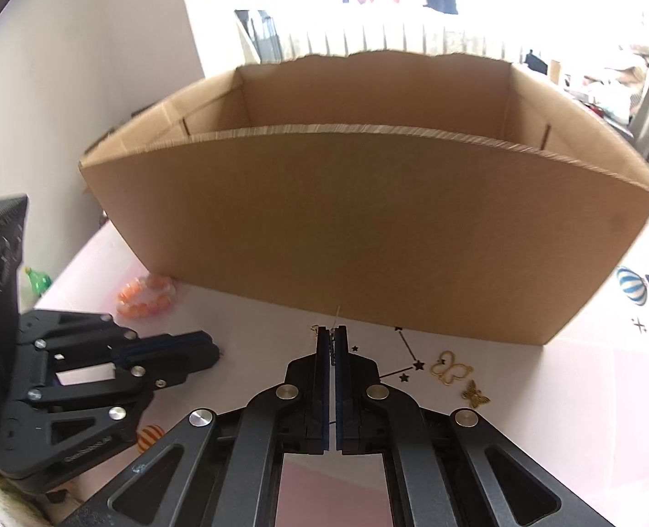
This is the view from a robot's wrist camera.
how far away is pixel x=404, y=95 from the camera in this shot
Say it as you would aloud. Twenty-two centimetres.
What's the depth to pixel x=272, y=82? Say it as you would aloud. Twenty-four centimetres.
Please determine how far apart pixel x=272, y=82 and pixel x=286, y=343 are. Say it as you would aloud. Twenty-five centimetres.
